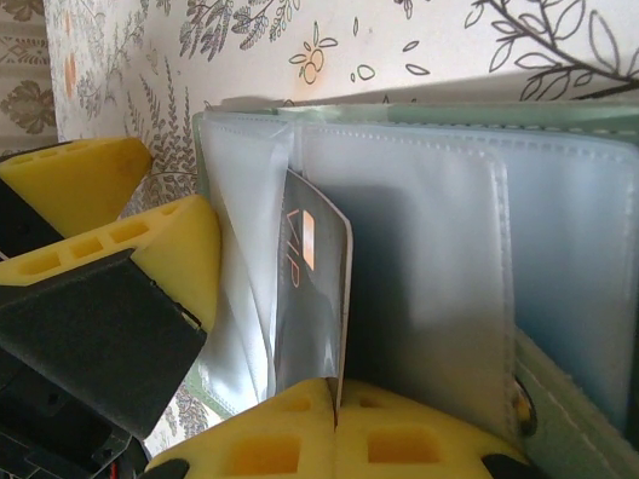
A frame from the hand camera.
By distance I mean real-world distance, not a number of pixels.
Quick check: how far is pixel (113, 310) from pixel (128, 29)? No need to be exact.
Approximately 18 cm.

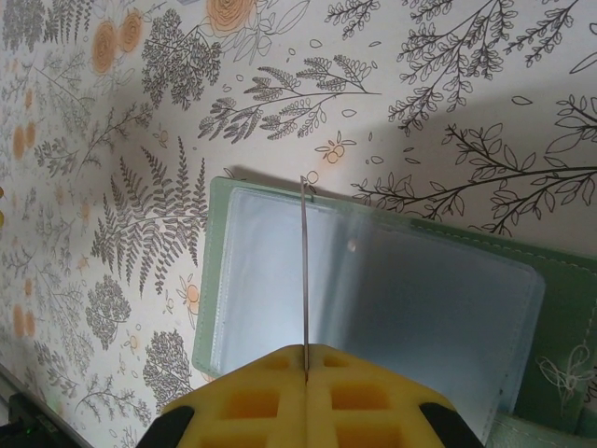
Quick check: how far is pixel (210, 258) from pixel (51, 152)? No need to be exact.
Approximately 26 cm.

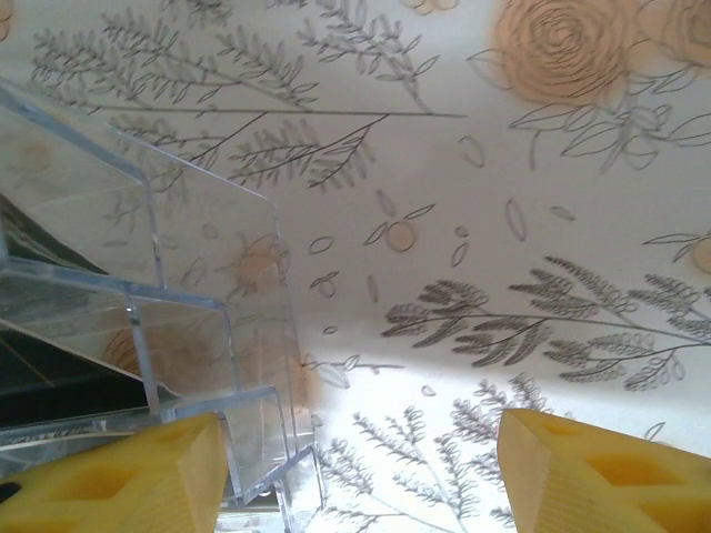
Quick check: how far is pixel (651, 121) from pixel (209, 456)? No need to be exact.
Approximately 15 cm.

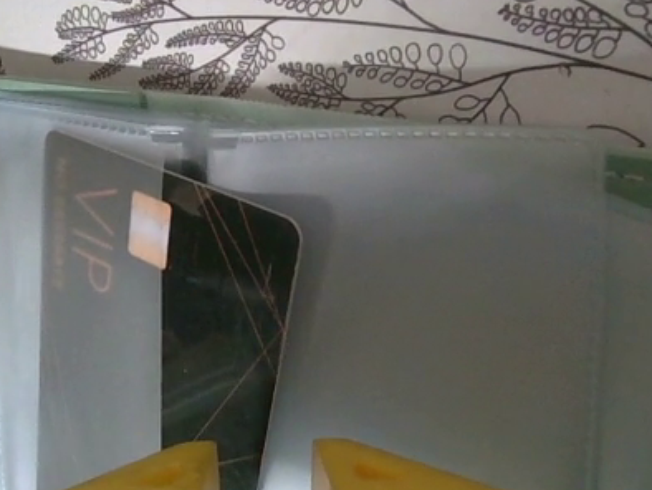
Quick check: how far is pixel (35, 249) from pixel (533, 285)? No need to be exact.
Approximately 10 cm.

